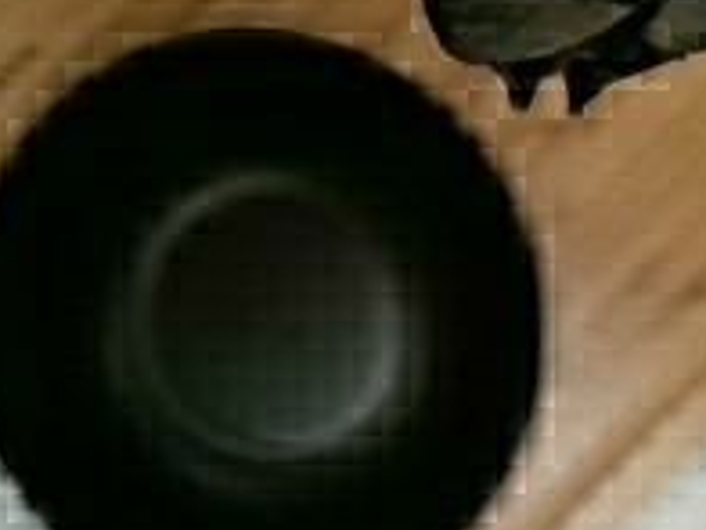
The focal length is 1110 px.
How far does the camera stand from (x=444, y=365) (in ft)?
1.216

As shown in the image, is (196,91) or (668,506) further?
(668,506)

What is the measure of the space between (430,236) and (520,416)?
0.075 metres

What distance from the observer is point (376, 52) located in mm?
391

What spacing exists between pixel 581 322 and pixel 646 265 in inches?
1.18

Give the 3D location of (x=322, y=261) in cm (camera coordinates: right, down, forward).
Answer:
(-1.1, -0.1, 38.1)

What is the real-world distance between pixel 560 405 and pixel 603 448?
0.067 feet

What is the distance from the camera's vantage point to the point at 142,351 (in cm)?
37.7

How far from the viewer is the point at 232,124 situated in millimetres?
368

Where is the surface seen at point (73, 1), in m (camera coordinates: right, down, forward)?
(-0.098, -0.093, 0.395)

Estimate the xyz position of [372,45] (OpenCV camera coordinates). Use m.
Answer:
(0.007, -0.077, 0.392)

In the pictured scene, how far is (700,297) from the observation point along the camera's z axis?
38.1 centimetres

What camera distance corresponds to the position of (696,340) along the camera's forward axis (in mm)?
380

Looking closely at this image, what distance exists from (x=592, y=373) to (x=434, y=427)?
6.0 cm

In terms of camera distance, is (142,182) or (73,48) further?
(73,48)

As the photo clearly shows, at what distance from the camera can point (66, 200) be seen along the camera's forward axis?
34.6cm

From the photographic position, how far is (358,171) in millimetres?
377

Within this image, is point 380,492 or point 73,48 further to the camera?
point 73,48

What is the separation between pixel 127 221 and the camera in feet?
1.215

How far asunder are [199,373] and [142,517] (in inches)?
2.29

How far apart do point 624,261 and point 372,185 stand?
9.1 cm
